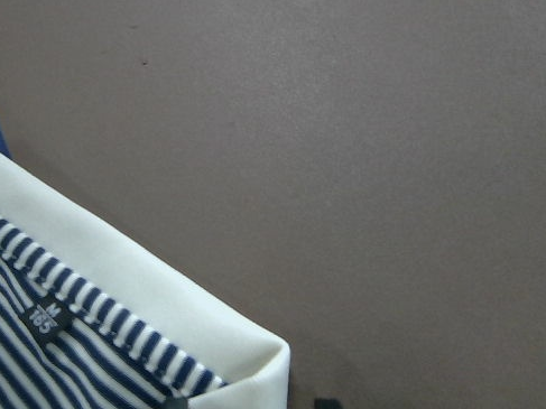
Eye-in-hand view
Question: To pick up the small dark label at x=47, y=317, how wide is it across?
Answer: 15 mm

